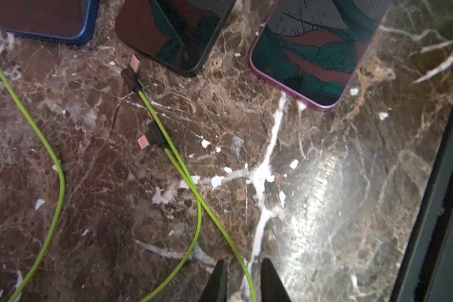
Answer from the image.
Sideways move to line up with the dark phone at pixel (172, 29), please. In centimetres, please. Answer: left 5.2
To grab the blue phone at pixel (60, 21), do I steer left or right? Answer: left
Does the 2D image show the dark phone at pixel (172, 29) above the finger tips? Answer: yes
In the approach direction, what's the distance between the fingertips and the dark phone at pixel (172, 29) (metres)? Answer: 0.101
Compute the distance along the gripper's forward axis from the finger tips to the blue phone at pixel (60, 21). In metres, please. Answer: 0.107
